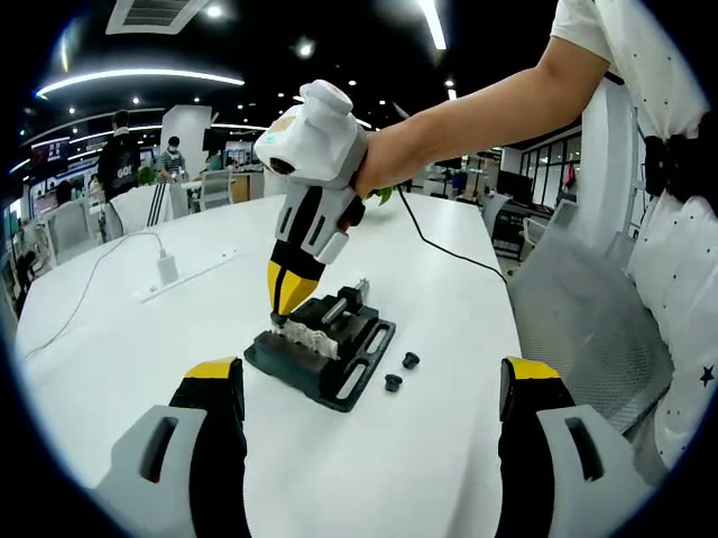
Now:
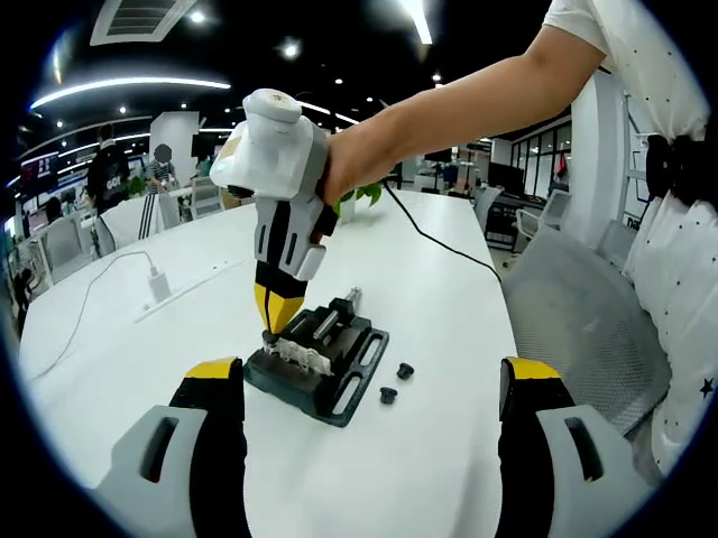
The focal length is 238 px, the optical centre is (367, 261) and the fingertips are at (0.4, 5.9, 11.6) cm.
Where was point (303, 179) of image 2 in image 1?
[344, 165]
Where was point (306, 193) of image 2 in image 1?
[344, 178]
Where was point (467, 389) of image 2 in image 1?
[470, 381]
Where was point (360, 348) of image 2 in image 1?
[367, 336]
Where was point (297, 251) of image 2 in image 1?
[323, 233]
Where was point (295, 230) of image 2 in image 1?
[324, 213]
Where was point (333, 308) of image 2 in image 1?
[342, 296]
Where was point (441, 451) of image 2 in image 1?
[444, 440]
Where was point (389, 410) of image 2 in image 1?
[393, 398]
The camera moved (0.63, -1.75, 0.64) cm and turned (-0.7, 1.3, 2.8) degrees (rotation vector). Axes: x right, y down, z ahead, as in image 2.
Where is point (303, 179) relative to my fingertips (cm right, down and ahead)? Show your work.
In image 1: (344, 165)
Lens distortion: too large to triangulate
Estimated depth ≈ 15.7 cm
Right of the camera ≈ -4.5 cm
Down from the camera ≈ -5.8 cm
From the fingertips = (right, down, depth) − fingertips = (-4.5, -5.8, 15.7) − (0.4, 5.9, 11.6) = (-4.9, -11.7, 4.1) cm
Is that point where the fingertips would close? no
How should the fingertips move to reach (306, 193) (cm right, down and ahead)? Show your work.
In image 1: (344, 178)
Lens distortion: too large to triangulate
Estimated depth ≈ 16.4 cm
Right of the camera ≈ -4.4 cm
Down from the camera ≈ -4.9 cm
From the fingertips = (right, down, depth) − fingertips = (-4.4, -4.9, 16.4) − (0.4, 5.9, 11.6) = (-4.8, -10.8, 4.8) cm
Is that point where the fingertips would close? no
